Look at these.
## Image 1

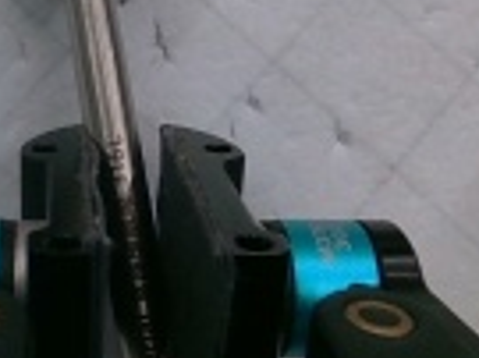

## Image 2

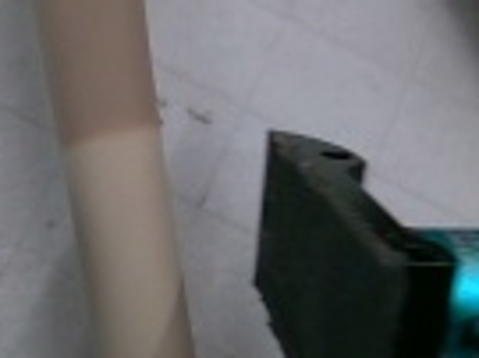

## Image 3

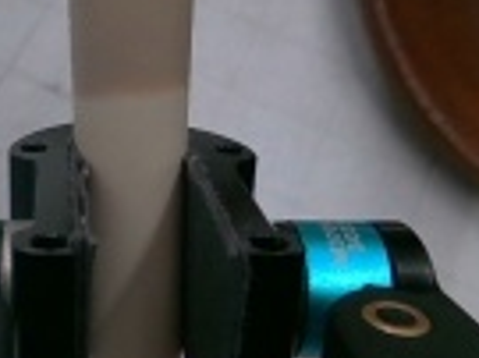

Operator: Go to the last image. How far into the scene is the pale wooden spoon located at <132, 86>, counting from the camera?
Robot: around 77 millimeters
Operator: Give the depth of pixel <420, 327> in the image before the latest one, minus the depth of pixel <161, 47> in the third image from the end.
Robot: -41 millimeters
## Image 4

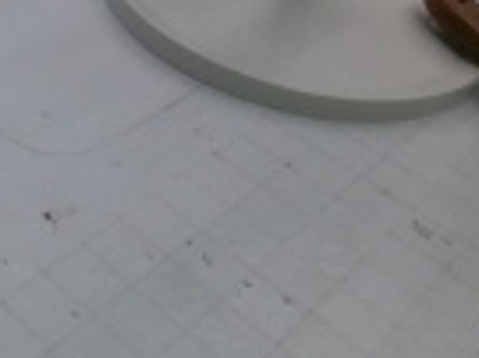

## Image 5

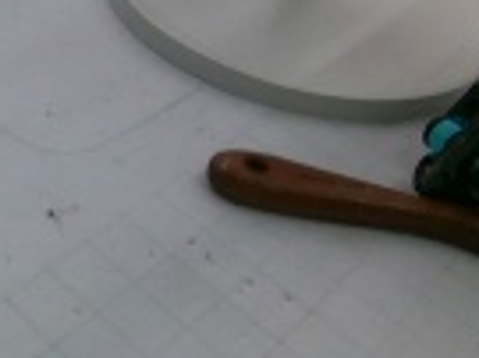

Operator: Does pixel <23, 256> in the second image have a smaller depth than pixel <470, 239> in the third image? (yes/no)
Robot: yes
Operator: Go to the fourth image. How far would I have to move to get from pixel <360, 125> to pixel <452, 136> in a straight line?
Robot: around 43 millimeters
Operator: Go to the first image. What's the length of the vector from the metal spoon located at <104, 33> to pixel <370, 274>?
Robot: around 40 millimeters
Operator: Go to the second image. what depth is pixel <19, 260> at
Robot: around 118 millimeters
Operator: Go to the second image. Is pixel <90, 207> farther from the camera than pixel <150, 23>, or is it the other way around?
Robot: pixel <150, 23>
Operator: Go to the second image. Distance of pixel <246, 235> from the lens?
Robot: around 130 millimeters
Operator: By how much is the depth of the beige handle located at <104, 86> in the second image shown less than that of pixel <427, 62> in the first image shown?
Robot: 37 millimeters
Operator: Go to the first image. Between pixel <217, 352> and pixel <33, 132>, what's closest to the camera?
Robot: pixel <217, 352>
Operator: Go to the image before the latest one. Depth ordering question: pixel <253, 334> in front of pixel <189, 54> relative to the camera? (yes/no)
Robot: yes
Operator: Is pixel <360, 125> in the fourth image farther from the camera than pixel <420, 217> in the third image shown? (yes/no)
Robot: yes
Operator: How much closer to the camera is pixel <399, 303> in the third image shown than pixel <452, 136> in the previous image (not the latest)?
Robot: 300 millimeters
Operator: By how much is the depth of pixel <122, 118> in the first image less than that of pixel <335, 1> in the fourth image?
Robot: 335 millimeters
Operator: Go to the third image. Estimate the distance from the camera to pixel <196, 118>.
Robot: around 178 millimeters
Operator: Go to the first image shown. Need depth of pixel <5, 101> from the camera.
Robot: around 110 millimeters
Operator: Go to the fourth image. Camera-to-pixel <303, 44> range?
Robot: around 386 millimeters
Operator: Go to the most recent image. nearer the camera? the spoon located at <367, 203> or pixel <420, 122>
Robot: the spoon located at <367, 203>
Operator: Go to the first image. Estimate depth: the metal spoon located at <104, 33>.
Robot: around 91 millimeters
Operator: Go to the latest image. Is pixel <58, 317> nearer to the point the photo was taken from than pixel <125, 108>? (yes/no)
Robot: yes
